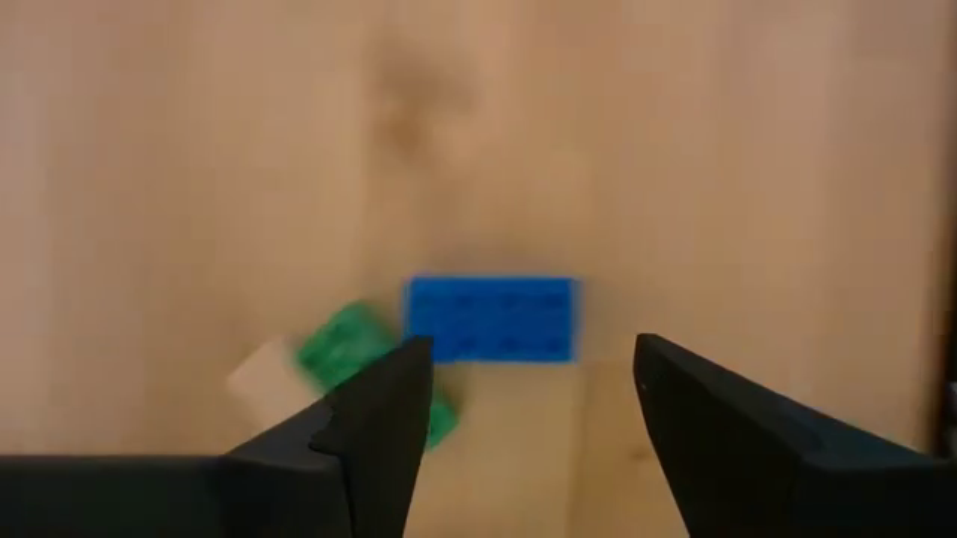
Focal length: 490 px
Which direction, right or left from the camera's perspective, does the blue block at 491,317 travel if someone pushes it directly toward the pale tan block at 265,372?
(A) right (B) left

(B) left

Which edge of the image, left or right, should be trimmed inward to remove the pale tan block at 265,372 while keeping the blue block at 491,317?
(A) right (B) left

(B) left

